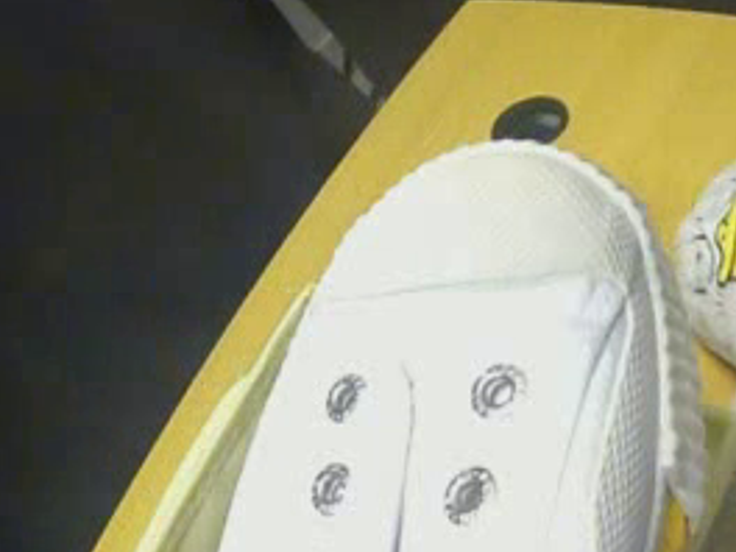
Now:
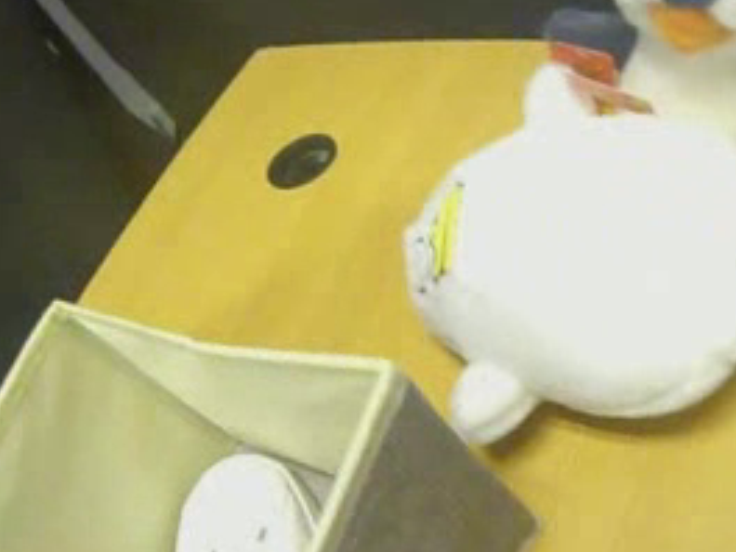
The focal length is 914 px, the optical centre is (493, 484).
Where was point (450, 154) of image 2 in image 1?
[718, 145]
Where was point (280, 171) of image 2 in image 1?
[504, 133]
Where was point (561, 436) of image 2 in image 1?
out of view
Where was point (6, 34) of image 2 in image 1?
out of view
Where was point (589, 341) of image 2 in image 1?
out of view
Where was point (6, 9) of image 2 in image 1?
out of view
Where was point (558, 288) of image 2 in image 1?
out of view
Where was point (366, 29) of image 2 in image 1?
out of view
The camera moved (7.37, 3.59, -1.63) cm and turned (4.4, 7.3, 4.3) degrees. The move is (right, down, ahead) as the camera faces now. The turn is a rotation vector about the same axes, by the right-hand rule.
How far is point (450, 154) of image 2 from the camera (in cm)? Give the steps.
Match in image 1: (718, 145)
Lens distortion: too large to triangulate
Depth ≈ 59.9 cm
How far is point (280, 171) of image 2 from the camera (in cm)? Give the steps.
Match in image 1: (504, 133)
Lens distortion: too large to triangulate
Depth ≈ 65.4 cm
